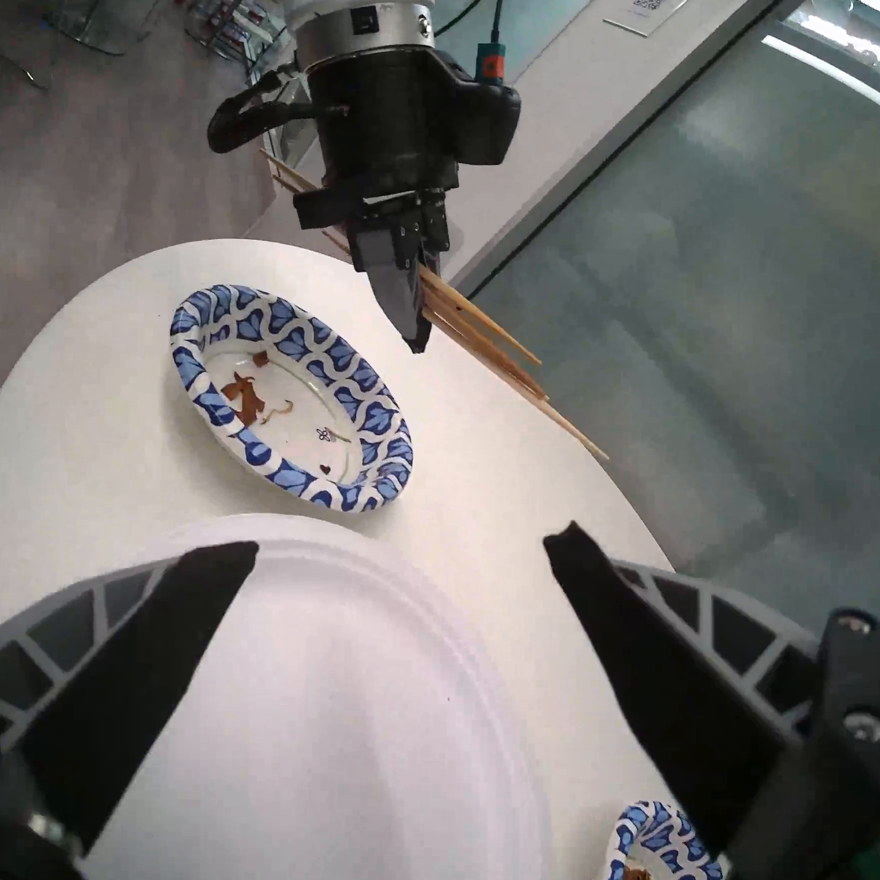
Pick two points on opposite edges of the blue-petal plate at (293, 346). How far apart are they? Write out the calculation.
Real size: about 17.4 cm
Edges: (177, 307), (402, 490)
Size in pixels = sqrt((402 - 177)^2 + (490 - 307)^2) = 290 px
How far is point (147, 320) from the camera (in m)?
0.31
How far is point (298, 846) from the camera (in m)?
0.16
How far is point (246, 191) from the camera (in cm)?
253.0
